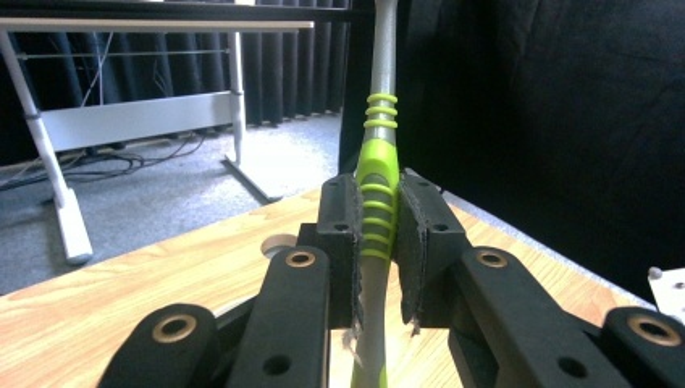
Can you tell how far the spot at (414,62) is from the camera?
4.7ft
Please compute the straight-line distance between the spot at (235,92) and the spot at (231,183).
1.4ft
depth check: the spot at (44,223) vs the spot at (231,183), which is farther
the spot at (231,183)
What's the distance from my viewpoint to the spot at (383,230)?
0.3ft
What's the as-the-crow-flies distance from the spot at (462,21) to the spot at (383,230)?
4.4ft
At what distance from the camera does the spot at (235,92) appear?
5.4ft
